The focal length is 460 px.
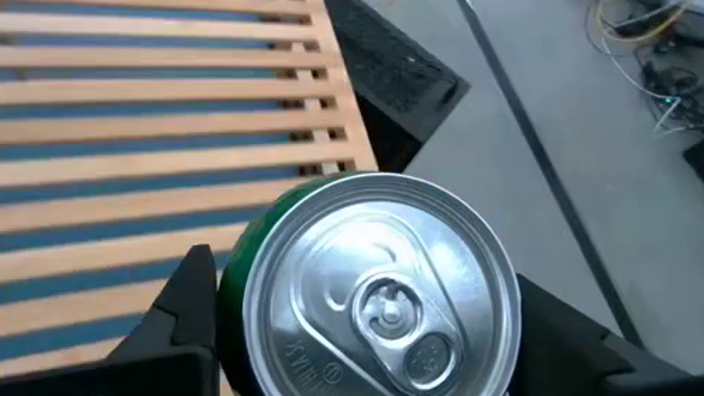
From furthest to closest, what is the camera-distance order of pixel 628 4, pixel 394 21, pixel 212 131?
pixel 628 4 → pixel 394 21 → pixel 212 131

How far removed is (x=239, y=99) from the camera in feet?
1.044

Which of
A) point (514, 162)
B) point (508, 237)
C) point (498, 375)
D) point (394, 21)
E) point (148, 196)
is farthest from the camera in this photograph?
point (394, 21)

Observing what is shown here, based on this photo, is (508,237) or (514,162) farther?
(514,162)

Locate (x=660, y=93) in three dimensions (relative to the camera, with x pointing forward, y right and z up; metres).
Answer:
(2.385, 1.606, 0.541)

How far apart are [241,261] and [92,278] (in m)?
0.202

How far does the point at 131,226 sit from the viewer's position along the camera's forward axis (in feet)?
0.870

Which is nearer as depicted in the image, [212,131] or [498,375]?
[498,375]

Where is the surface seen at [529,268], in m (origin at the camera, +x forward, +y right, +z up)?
(1.558, 0.610, -0.243)

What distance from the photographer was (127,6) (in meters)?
0.324

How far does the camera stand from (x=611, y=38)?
2.521m

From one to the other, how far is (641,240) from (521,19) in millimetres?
1235

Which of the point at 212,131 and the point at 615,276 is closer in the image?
the point at 212,131

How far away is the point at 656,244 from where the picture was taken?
181.6 cm

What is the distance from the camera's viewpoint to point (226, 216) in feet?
0.926

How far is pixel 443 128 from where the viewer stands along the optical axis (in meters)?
1.784

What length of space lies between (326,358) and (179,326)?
0.027 metres

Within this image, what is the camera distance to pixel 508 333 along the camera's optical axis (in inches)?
3.50

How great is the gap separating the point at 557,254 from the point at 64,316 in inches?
65.81

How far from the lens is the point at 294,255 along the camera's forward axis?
86mm

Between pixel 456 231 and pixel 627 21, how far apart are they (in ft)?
10.166

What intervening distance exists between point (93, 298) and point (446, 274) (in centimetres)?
20.8

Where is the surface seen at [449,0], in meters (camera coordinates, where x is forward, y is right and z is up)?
(2.229, 0.466, 0.943)
